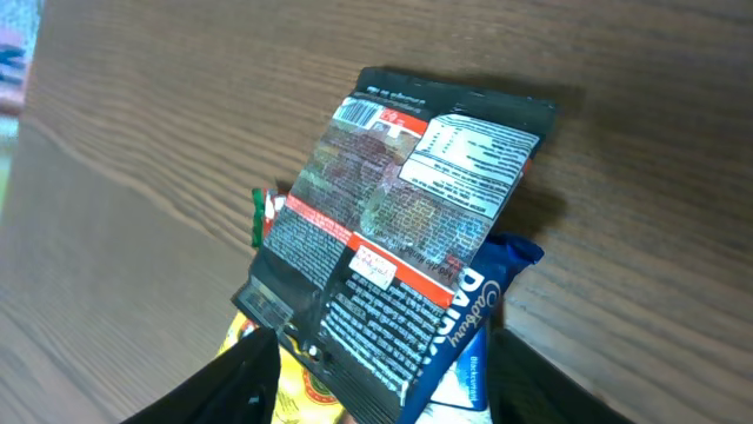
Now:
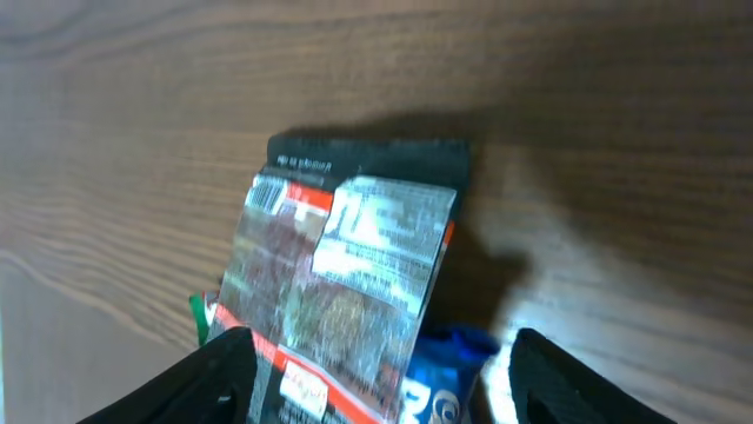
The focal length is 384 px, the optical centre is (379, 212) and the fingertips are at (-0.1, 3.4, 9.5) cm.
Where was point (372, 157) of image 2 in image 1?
[467, 100]
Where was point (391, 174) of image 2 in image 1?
[482, 117]
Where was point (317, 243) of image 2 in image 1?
[407, 156]
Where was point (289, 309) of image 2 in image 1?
[370, 204]
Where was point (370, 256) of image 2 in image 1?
[455, 172]
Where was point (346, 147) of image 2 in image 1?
[443, 89]
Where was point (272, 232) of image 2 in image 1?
[361, 143]
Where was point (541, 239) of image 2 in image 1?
[577, 194]
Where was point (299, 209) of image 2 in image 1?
[392, 128]
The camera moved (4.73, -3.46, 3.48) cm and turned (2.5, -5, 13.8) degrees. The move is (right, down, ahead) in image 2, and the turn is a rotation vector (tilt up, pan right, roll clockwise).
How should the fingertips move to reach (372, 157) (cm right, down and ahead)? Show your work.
Match in image 1: (467, 100)
Lens distortion: small
With the camera's turn undone = (467, 100) rotated by (-2.5, 5, -13.8) degrees = (474, 94)
Disparity in x = 474 − 372 = 102 px
Pixels from centre = 474 − 379 = 95 px
Depth = (focal length × move right − pixels from centre × move ahead) / disparity = (384 × 4.73 − 95 × 3.48) / 102 = (1816.32 − 330.6) / 102 = 1485.72 / 102 = 14.6 cm
Right of the camera = (x − centre x) × depth / focal length = (372 − 379) × 14.6 / 384 = -0.3 cm
Down from the camera = (y − centre y) × depth / focal length = (157 − 212) × 14.6 / 384 = -2.1 cm
From the fingertips = (right, down, depth) − fingertips = (-0.3, -2.1, 14.6) − (-0.1, 3.4, 9.5) = (-0.2, -5.5, 5.1) cm
Between the fingers? no
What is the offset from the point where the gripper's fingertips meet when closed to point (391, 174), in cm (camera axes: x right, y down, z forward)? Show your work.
Match in image 1: (482, 117)
Lens distortion: small
With the camera's turn undone = (482, 117) rotated by (-2.5, 5, -13.8) degrees = (493, 106)
Disparity in x = 493 − 391 = 102 px
Pixels from centre = 493 − 379 = 114 px
Depth = (focal length × move right − pixels from centre × move ahead) / disparity = (384 × 4.73 − 114 × 3.48) / 102 = (1816.32 − 396.72) / 102 = 1419.6 / 102 = 13.9 cm
Right of the camera = (x − centre x) × depth / focal length = (391 − 379) × 13.9 / 384 = 0.4 cm
Down from the camera = (y − centre y) × depth / focal length = (174 − 212) × 13.9 / 384 = -1.4 cm
From the fingertips = (right, down, depth) − fingertips = (0.4, -1.4, 13.9) − (-0.1, 3.4, 9.5) = (0.5, -4.8, 4.4) cm
Between the fingers? no
